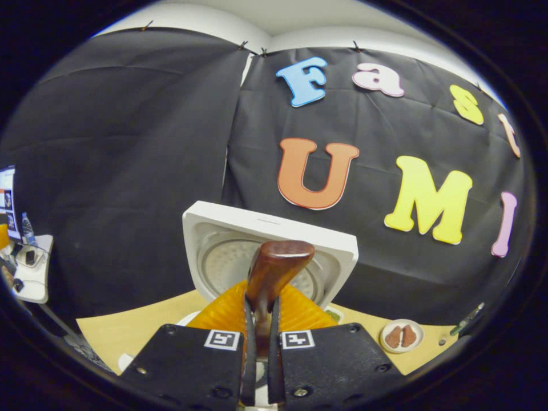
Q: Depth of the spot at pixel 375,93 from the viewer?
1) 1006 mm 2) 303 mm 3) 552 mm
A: 3
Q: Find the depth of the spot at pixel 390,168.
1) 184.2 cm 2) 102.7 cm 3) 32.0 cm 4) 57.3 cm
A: 4
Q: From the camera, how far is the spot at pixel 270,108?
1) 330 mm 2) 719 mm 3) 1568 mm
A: 2
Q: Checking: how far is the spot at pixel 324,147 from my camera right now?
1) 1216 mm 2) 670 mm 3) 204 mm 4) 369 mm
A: 2
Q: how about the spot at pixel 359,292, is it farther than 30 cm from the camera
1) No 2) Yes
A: 2
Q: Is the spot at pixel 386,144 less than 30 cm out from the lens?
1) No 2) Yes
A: 1
